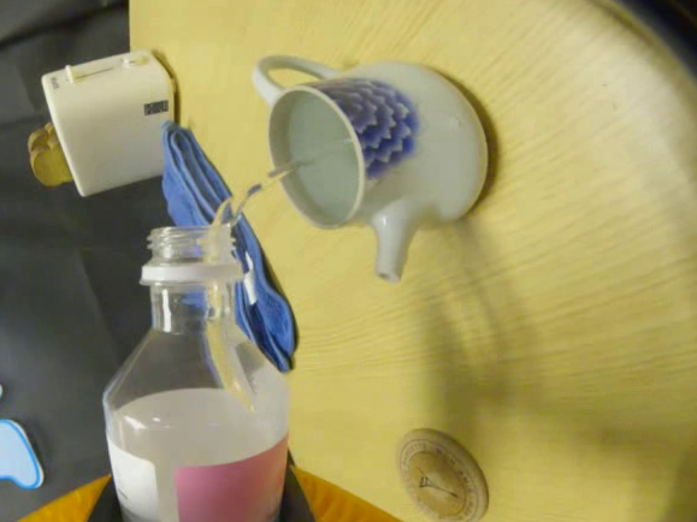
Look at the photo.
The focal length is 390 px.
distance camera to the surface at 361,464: 0.369 m
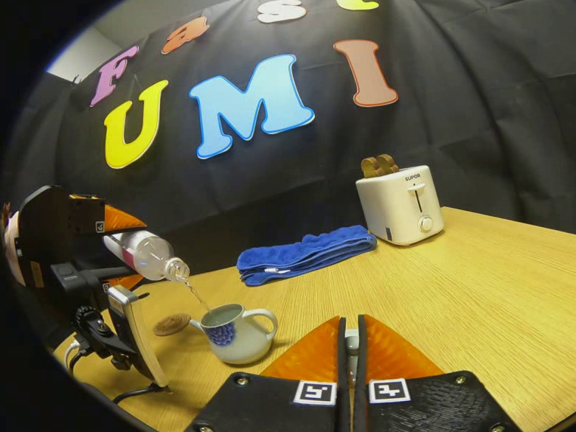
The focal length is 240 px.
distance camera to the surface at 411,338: 0.177 m
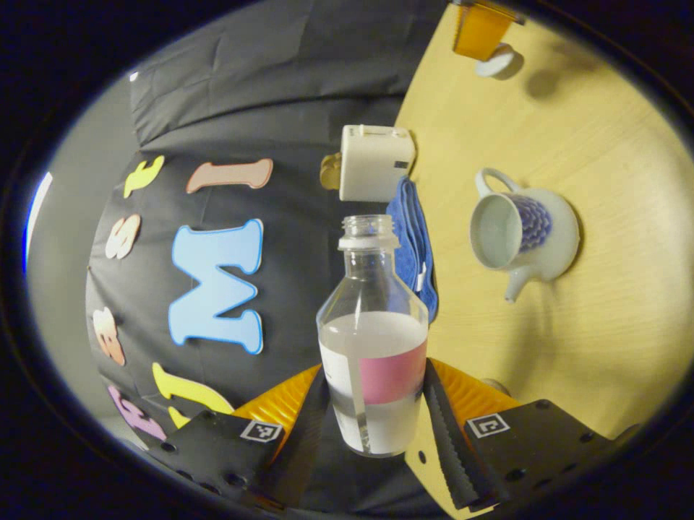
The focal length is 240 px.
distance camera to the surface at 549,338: 0.139 m
